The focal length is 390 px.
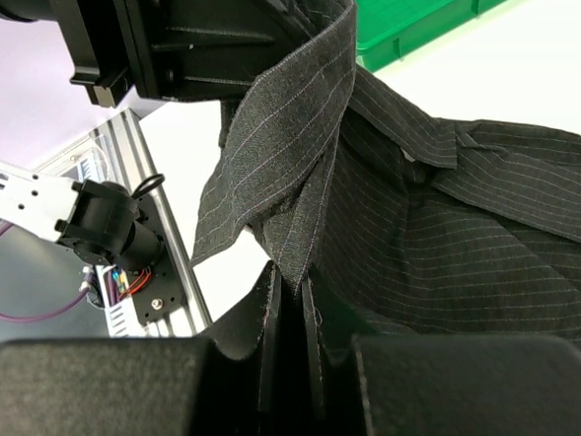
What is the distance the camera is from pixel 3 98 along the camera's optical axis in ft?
2.009

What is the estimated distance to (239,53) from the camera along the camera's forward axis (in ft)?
0.522

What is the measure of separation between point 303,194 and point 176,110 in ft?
1.973

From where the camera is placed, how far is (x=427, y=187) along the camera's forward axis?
0.436 metres

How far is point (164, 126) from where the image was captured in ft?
2.192

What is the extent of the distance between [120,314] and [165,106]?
369mm

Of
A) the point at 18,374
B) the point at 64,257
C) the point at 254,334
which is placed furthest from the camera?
the point at 64,257

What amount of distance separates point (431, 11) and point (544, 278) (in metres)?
0.366

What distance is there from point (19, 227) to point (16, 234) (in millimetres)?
13

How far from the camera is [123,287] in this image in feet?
1.792

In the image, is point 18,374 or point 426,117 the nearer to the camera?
point 18,374

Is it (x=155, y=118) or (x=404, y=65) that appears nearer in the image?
(x=404, y=65)

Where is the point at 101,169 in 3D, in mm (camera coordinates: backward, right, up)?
(-667, -326, 84)

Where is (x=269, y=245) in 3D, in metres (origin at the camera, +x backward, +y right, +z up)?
(-0.135, -0.007, -0.009)

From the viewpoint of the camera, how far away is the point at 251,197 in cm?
13.7

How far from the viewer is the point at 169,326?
0.496 meters

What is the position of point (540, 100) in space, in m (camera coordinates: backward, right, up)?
(-0.472, 0.311, 0.147)

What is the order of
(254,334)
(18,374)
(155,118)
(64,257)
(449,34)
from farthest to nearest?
(155,118) > (64,257) > (449,34) > (254,334) > (18,374)

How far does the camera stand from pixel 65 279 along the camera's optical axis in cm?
58.6

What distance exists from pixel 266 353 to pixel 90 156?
719mm

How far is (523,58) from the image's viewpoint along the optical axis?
50.5cm

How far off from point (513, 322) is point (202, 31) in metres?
0.347

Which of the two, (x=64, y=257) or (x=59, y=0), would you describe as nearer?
(x=59, y=0)
